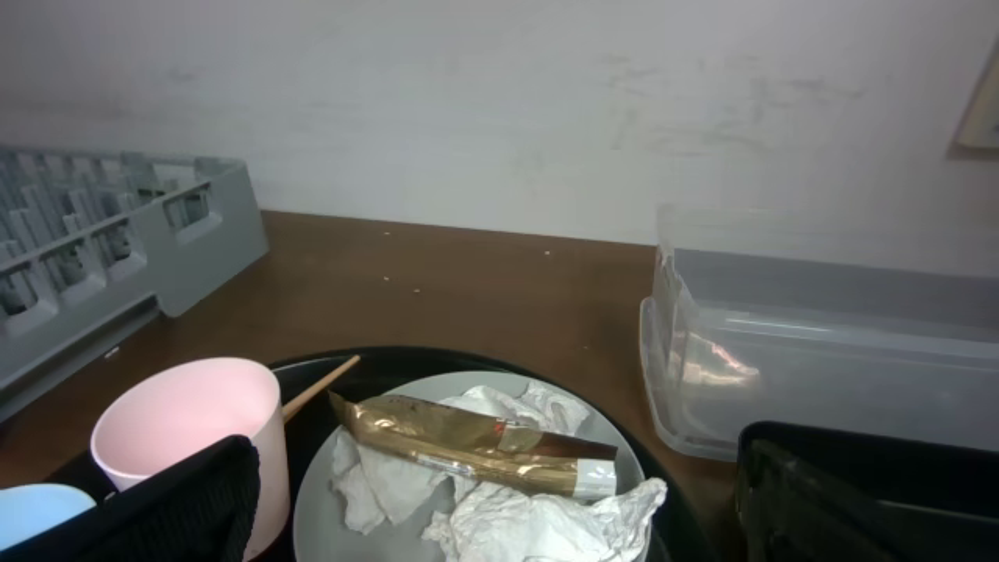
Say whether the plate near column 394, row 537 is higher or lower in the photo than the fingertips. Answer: lower
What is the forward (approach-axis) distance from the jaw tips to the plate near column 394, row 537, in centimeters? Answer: 11.2 centimeters
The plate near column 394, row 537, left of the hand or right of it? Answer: left
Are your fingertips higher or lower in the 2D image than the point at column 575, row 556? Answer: higher
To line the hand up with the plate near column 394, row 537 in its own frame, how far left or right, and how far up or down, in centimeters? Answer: 5.4 centimeters left, 16.2 centimeters down
